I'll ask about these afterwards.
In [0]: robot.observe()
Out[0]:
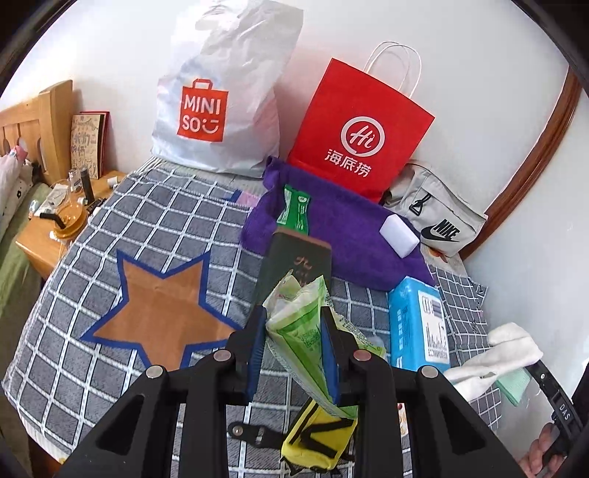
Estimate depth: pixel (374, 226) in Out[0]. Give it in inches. Approximately 18.4 inches
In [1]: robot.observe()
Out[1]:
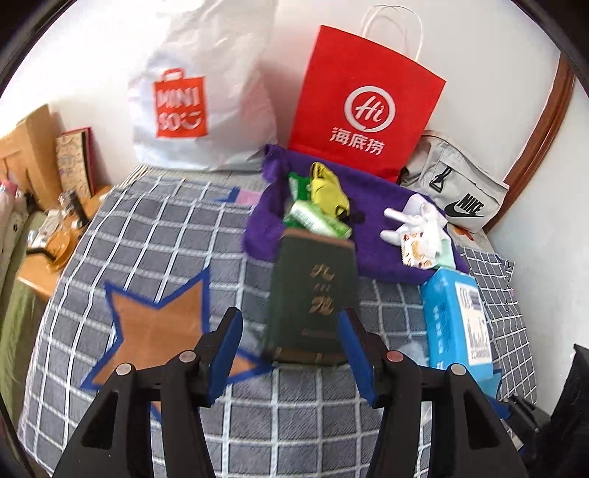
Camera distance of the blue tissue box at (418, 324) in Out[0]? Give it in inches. Approximately 10.6 inches
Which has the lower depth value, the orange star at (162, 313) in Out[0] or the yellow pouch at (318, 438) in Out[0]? The yellow pouch
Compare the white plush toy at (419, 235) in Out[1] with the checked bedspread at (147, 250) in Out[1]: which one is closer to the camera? The checked bedspread
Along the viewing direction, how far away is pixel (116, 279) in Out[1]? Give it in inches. Approximately 7.8 inches
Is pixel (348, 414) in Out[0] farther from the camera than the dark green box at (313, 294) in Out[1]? No
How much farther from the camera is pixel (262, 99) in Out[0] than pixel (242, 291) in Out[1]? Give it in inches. 1.6 inches
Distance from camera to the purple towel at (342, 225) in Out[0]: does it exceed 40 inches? No
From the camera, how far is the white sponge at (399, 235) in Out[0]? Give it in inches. Approximately 16.5 inches
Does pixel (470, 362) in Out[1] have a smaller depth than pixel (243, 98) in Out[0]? Yes
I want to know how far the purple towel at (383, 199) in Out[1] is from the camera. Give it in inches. Approximately 15.9 inches
